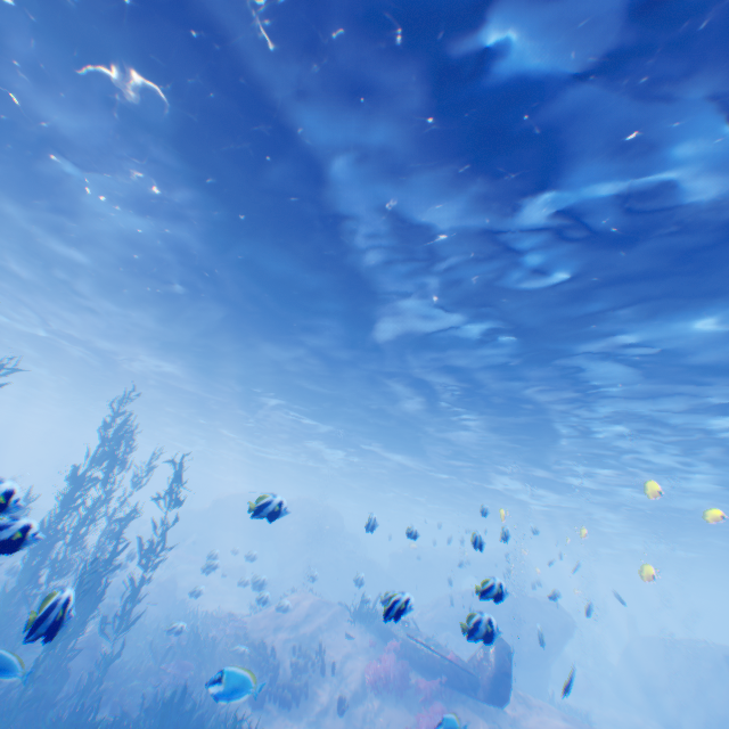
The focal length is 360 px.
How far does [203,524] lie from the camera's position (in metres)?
37.9

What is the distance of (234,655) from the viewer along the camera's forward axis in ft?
46.0

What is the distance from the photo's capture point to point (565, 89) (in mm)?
5809

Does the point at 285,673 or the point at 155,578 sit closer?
the point at 285,673

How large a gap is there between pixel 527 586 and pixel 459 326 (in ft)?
129

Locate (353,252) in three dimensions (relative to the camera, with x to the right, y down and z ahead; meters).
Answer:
(-0.30, -3.07, 9.97)

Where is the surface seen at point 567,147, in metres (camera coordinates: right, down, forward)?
(3.64, -3.89, 6.53)

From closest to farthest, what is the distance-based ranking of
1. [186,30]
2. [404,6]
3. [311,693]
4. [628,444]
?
[404,6] < [186,30] < [311,693] < [628,444]

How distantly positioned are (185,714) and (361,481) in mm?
30282

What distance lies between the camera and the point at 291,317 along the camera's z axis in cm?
1361

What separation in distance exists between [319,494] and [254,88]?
5815cm

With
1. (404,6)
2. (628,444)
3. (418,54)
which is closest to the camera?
(404,6)

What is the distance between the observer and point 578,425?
1612 centimetres

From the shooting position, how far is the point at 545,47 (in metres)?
5.43

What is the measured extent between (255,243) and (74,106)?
463cm

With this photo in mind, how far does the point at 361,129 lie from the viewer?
7.06 m

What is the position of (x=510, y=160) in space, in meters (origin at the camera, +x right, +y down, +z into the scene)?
(2.79, -3.89, 6.94)

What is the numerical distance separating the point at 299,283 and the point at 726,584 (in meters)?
66.1

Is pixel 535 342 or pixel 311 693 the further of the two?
pixel 311 693

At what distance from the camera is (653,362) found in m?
11.2

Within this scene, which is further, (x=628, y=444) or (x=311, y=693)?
(x=628, y=444)

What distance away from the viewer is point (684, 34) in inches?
197

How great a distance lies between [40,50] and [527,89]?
30.2ft
